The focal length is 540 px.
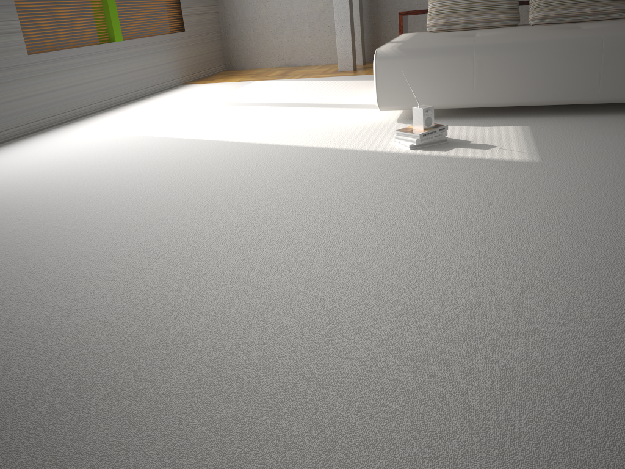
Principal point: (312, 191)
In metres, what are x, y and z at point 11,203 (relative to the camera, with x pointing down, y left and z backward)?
(0.06, 1.63, -2.92)

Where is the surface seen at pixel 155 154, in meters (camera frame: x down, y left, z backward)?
(-0.25, 1.06, -3.66)

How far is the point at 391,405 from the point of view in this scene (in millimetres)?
1216

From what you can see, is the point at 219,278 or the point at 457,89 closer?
the point at 219,278

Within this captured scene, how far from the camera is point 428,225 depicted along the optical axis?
2.14m

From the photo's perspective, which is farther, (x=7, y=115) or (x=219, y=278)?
(x=7, y=115)

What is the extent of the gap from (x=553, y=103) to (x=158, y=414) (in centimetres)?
324

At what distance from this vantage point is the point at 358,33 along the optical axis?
734 cm

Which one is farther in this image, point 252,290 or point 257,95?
point 257,95

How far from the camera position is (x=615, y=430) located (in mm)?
1093

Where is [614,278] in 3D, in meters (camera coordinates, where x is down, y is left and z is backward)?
(0.26, -0.92, -1.64)

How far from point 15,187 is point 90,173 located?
423 mm

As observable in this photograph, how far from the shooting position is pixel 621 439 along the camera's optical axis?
3.51ft

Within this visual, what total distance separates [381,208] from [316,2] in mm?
6032

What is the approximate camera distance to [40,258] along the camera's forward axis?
218 centimetres

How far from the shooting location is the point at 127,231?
2.37 metres

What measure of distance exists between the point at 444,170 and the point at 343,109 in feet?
6.28

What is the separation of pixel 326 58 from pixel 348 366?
7002 mm

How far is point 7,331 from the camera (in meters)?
1.67

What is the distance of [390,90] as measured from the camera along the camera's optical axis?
12.6 ft

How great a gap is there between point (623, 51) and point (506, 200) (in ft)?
5.80

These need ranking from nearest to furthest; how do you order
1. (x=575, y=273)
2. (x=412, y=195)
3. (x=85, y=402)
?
1. (x=85, y=402)
2. (x=575, y=273)
3. (x=412, y=195)

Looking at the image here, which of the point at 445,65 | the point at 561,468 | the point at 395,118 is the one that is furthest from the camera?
the point at 395,118
